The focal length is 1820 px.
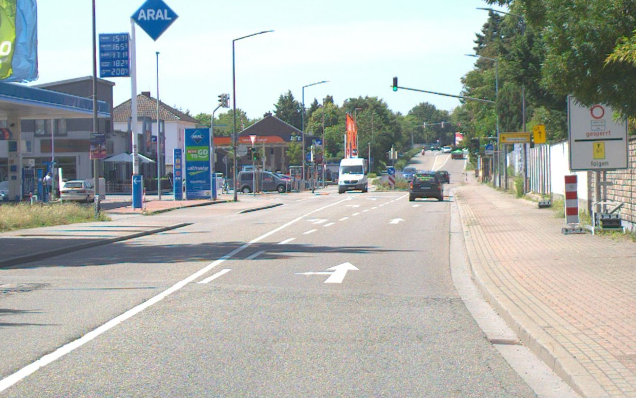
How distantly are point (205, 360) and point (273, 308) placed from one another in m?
5.16

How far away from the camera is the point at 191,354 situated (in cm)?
1540

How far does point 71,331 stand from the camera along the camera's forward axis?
690 inches

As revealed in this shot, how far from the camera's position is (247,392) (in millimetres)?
12709

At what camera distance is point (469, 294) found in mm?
21949

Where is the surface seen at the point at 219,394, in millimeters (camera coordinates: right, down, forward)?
(-684, 1344, 12605)

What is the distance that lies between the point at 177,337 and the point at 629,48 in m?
10.7

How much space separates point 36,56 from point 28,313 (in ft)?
109

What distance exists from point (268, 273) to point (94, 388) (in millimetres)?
13220

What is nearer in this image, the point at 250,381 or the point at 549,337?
the point at 250,381

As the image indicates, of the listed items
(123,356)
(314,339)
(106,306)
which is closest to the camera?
(123,356)

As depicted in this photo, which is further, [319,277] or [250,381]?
[319,277]

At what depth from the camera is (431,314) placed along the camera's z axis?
1928 cm

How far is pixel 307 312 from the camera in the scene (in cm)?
1960

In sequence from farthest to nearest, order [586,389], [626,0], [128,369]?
[626,0] → [128,369] → [586,389]

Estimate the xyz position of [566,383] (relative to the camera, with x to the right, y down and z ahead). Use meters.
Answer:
(1.83, 1.35, 13.42)

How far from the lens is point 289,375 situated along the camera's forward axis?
13.8 metres

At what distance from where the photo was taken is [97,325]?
59.7 feet

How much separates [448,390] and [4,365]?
12.4ft

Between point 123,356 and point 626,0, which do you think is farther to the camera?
point 626,0

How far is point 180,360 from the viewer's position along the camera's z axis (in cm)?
1482

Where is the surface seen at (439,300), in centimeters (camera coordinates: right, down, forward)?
(140, 116, 2090)

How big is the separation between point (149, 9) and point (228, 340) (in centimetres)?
6215
